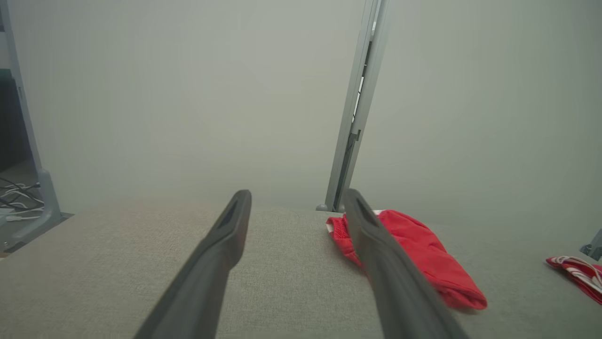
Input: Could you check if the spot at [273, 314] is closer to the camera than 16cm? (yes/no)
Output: no
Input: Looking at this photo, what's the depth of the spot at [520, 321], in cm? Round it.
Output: 26cm
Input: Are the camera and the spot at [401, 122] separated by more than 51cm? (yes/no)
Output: yes
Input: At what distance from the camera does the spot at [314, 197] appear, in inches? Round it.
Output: 30in
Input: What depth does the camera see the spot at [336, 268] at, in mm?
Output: 310mm
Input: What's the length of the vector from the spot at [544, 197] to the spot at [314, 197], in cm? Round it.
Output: 78cm
